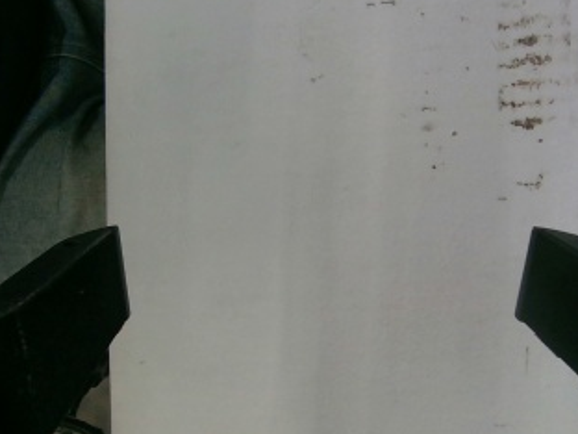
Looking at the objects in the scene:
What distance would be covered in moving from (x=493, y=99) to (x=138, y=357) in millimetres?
247

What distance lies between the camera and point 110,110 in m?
0.230

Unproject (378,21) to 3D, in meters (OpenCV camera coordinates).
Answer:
(0.050, -0.109, 0.225)

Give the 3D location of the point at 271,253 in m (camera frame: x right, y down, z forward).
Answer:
(-0.010, 0.020, 0.227)

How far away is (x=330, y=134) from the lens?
0.741 feet

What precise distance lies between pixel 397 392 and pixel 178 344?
0.414 feet

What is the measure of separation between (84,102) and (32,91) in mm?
39

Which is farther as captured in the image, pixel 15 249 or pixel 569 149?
pixel 15 249

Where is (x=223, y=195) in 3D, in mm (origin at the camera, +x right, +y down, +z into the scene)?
(-37, -12, 228)

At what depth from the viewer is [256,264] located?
8.96 inches

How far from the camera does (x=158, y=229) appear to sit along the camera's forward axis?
22.9 centimetres

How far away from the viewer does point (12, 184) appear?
0.306m

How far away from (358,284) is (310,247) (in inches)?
1.33

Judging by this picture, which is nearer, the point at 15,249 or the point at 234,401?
the point at 234,401

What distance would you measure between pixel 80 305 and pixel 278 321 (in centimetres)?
16.1

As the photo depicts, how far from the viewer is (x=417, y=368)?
22.5 cm

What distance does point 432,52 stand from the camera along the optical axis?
0.224 meters

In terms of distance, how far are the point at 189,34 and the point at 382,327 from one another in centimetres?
19.8

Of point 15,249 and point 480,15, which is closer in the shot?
point 480,15

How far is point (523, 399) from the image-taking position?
0.732 feet

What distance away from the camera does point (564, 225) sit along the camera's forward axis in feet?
0.730
